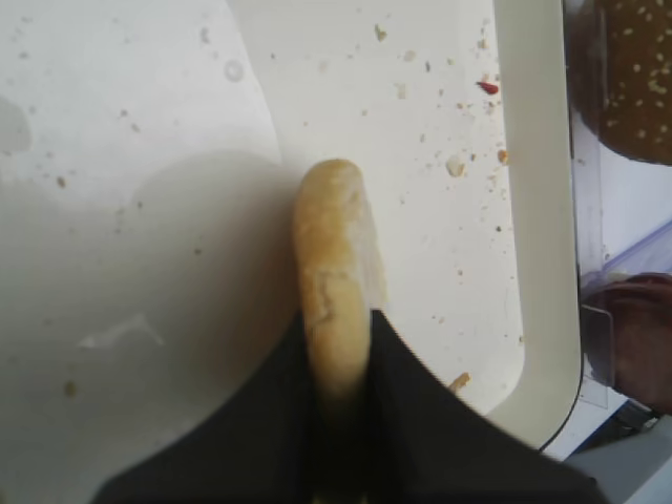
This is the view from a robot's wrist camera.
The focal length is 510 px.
**Which is further into the scene, the surface at (337, 480) or the surface at (554, 282)?**
The surface at (554, 282)

**Which is further into the scene, the surface at (198, 123) or the surface at (386, 111)?**
The surface at (386, 111)

**Which is further into the scene, the surface at (74, 28) or the surface at (452, 135)?**
The surface at (452, 135)

**Need depth of the surface at (652, 140) from the camera.**
19.9 cm

**Tell me the distance between the surface at (652, 140) and the surface at (452, 135).**
7.6 cm

